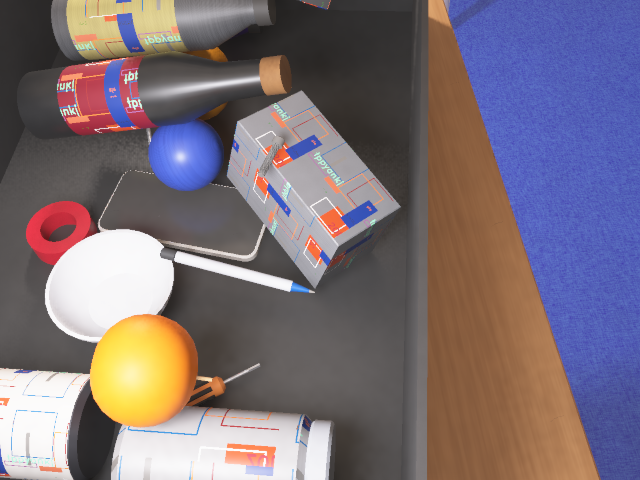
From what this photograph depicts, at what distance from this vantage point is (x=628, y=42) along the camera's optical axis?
174.1 centimetres

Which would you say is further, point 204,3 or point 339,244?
point 204,3

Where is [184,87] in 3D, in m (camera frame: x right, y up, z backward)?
(-0.108, 0.122, -0.549)

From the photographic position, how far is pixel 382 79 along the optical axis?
0.716 meters

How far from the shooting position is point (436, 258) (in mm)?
595

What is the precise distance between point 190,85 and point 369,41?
27.2cm

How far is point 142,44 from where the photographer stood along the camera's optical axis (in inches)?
23.86

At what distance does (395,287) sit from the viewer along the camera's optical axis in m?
0.578

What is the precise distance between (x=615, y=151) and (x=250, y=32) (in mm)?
1089

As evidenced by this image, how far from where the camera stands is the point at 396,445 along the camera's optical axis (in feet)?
1.655

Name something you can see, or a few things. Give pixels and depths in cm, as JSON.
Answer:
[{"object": "bowl", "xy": [108, 283], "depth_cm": 58.9}, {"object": "screwdriver", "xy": [213, 388], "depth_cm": 52.1}]

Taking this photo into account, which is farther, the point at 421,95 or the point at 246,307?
the point at 246,307

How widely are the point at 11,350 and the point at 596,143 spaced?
136.7 centimetres

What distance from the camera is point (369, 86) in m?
0.712

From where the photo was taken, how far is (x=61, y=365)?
553 mm

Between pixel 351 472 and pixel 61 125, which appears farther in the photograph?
pixel 61 125

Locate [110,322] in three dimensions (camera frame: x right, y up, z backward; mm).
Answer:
(-173, -68, -568)

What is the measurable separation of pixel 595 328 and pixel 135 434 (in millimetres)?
1080
